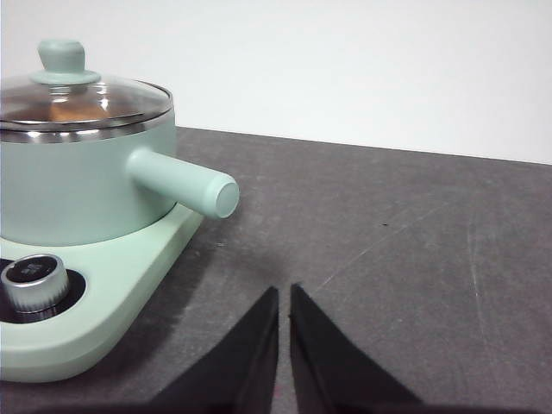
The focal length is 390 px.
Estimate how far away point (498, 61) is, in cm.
62.8
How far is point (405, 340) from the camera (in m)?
0.30
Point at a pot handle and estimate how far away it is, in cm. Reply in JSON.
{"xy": [183, 183], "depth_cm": 25.9}
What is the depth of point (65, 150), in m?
0.26
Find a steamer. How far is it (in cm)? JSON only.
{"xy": [69, 194], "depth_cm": 27.2}
